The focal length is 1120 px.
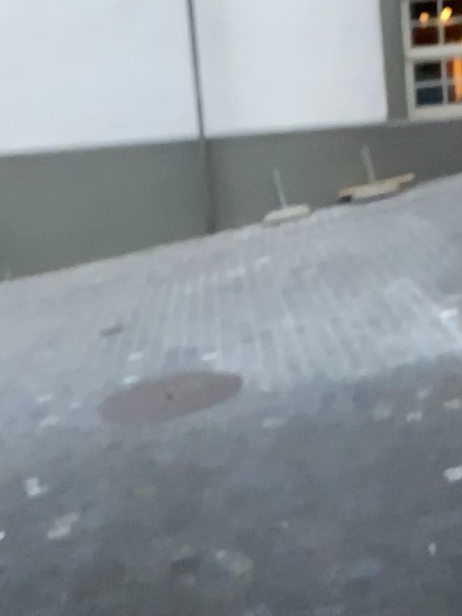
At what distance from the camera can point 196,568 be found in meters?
3.32

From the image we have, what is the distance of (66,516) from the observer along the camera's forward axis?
389cm

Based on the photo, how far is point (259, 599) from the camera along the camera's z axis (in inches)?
121

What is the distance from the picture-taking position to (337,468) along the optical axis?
386 cm

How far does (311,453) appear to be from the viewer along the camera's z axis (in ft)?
13.3

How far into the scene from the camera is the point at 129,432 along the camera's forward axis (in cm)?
466
